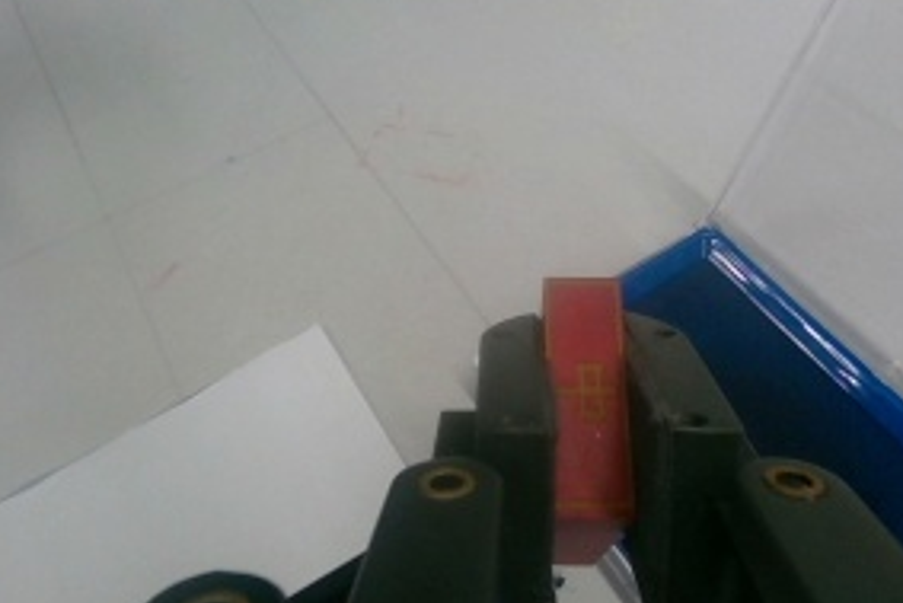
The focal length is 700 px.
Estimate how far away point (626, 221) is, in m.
0.24
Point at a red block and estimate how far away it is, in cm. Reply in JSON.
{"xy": [585, 317], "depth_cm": 9.8}
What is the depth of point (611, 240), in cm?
23.3
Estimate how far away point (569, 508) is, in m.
0.08
